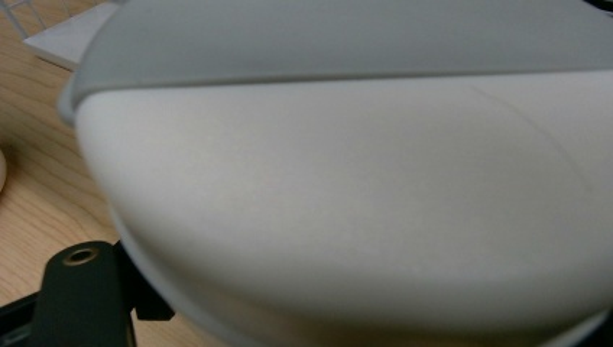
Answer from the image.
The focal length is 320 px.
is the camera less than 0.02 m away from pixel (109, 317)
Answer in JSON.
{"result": false}
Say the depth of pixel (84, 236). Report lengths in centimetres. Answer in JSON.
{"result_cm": 15.9}
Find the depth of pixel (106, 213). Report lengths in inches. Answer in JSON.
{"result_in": 6.6}
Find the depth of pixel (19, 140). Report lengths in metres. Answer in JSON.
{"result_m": 0.198}
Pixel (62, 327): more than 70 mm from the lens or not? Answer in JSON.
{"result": false}
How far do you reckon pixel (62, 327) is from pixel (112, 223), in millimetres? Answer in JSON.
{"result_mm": 130}
